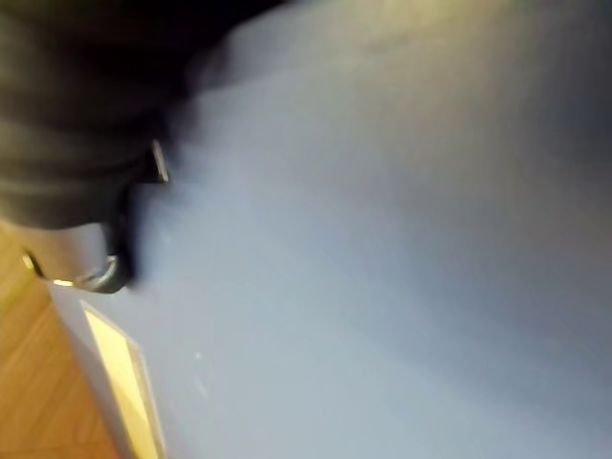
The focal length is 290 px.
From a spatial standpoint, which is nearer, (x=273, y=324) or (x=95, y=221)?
(x=95, y=221)

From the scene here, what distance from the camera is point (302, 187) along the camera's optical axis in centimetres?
9.5

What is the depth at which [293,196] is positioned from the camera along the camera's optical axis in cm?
9.8

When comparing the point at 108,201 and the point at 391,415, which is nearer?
the point at 108,201

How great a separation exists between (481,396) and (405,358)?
0.101 ft

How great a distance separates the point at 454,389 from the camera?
11.2 centimetres

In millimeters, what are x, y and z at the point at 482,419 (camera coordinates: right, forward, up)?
(73, 113, -71)

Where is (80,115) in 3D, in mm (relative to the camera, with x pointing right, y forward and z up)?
(-50, 66, 29)

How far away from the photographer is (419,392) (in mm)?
121

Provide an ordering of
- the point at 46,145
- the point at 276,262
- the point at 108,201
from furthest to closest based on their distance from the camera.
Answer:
the point at 276,262, the point at 108,201, the point at 46,145

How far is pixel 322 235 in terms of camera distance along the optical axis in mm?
95

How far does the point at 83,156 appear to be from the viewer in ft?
0.245

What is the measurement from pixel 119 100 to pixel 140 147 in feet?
0.050

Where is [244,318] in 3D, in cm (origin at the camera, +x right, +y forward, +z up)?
(-2.5, 13.4, -3.7)

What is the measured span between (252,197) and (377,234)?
49 millimetres

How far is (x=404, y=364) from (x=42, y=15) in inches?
5.74

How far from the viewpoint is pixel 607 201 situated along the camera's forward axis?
0.073m

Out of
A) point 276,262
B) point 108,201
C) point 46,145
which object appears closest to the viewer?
point 46,145

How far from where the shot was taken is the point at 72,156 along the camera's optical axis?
0.073 metres

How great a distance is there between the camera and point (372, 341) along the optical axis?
0.098 meters

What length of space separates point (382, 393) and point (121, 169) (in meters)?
0.137

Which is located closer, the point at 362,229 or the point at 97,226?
the point at 362,229

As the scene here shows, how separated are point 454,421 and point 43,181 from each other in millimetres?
164
